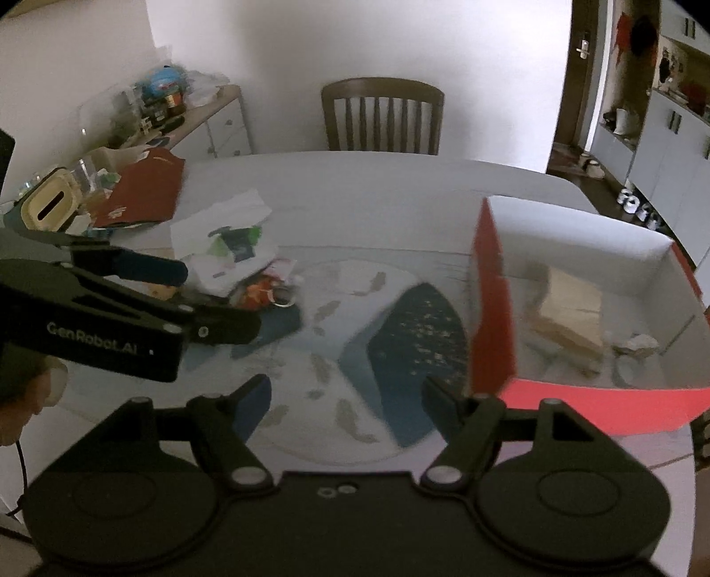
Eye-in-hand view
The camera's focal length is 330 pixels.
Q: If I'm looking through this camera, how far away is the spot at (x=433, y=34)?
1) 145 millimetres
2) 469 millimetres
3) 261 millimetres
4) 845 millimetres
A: 4) 845 millimetres
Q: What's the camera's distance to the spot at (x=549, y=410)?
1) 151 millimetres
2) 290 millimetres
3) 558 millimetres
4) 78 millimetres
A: 4) 78 millimetres
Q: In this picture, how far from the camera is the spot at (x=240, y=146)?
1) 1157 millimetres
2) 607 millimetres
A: 1) 1157 millimetres
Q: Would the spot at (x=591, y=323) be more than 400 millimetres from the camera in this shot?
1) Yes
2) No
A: 2) No
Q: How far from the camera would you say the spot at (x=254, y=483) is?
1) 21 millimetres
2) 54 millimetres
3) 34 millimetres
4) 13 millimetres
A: 2) 54 millimetres
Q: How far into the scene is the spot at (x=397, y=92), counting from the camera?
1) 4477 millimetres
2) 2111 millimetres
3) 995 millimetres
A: 3) 995 millimetres
